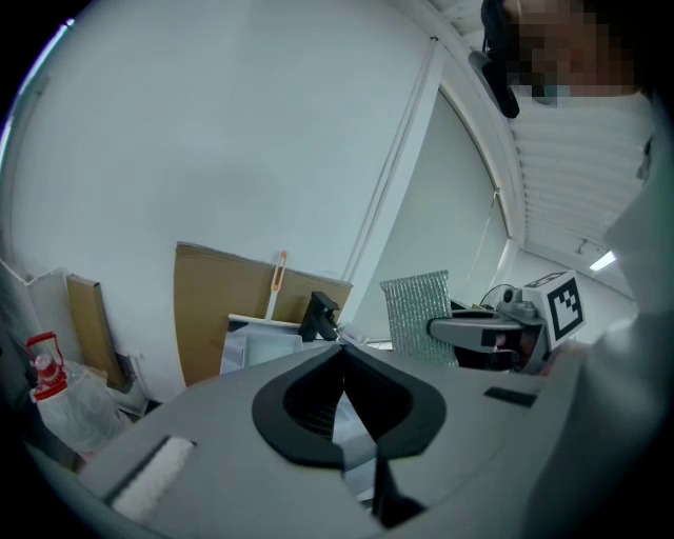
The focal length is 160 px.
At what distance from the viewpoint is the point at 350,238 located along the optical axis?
1.973 feet

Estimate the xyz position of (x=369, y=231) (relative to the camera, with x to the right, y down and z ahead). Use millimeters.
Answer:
(122, -145, 613)

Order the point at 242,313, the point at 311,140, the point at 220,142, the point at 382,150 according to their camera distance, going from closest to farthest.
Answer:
the point at 220,142, the point at 311,140, the point at 242,313, the point at 382,150

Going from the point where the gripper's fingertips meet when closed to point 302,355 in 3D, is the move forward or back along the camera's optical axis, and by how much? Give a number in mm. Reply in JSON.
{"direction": "back", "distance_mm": 23}

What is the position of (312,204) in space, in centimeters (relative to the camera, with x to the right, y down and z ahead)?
(-8.6, -20.8, 50.0)

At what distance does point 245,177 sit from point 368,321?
100.3 centimetres

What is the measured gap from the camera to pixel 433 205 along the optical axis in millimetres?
901

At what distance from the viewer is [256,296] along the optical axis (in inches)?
19.25

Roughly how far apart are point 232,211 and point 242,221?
0.144ft

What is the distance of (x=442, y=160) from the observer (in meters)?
0.823

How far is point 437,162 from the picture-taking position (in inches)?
31.72

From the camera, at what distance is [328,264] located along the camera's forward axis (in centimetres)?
59.5

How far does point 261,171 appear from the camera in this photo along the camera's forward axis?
1.311 ft

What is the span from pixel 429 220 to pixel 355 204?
25.06 inches

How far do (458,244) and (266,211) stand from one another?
4.853 ft

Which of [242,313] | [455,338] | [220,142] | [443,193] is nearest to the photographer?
[455,338]

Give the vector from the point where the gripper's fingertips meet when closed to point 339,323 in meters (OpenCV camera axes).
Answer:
(-0.003, 0.192, 0.561)

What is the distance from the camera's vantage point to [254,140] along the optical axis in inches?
14.09

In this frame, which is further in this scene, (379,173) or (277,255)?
(379,173)

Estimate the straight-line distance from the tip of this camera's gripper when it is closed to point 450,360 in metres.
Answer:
0.160

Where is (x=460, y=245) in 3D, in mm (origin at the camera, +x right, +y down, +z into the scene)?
(1106, -198, 1225)

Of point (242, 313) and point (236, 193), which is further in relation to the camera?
point (242, 313)

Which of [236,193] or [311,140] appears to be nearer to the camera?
[236,193]

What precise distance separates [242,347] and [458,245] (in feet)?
5.301

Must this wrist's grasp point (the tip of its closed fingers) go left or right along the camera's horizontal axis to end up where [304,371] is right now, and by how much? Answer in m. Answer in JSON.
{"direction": "left", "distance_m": 0.025}

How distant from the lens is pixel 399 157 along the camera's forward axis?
0.556 meters

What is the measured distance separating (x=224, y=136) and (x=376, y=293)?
1.000 meters
